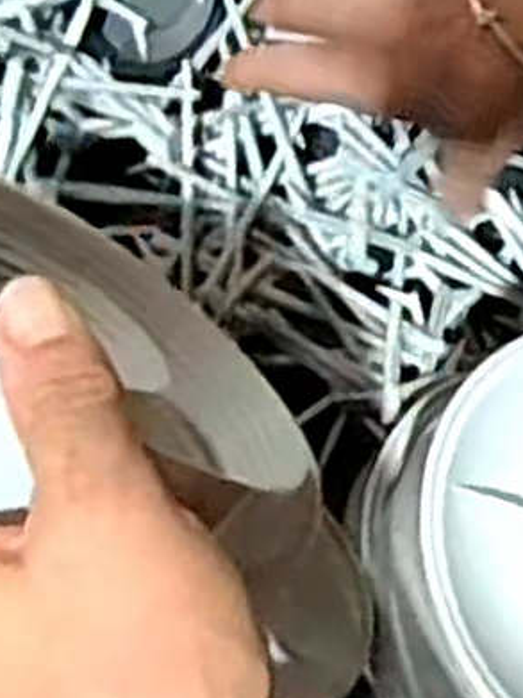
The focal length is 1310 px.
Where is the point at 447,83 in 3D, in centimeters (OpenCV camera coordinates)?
(6.3, -9.1, 43.9)

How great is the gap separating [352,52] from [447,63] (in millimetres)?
42

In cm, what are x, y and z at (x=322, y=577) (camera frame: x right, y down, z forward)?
(2.1, 7.6, 44.0)

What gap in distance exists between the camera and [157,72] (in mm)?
601

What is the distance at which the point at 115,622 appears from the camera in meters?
0.240

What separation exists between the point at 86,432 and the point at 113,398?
0.010 metres

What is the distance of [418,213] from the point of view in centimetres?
57.7

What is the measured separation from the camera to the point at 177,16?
0.608m

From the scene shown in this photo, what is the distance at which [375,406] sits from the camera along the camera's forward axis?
0.553 m

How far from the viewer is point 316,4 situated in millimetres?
485

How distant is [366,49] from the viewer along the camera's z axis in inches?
18.12

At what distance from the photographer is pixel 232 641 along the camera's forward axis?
245mm

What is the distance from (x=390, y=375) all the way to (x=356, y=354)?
0.057 feet

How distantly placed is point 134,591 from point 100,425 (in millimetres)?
33

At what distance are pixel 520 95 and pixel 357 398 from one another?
0.167m

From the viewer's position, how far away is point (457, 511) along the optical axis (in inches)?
15.93

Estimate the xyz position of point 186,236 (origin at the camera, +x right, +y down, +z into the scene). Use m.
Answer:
(-0.032, -0.049, 0.568)

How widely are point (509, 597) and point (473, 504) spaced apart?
0.098 feet
